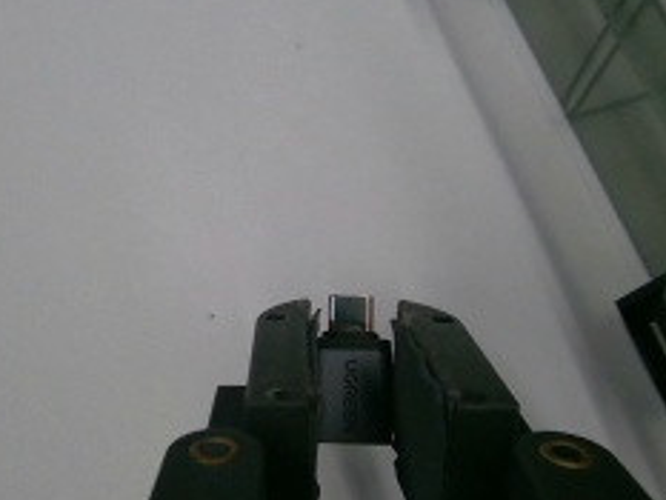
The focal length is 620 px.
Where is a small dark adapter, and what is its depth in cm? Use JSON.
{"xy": [353, 350], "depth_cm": 8.9}
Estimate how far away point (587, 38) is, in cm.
12.6
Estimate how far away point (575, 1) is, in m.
0.125
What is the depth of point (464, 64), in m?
0.154
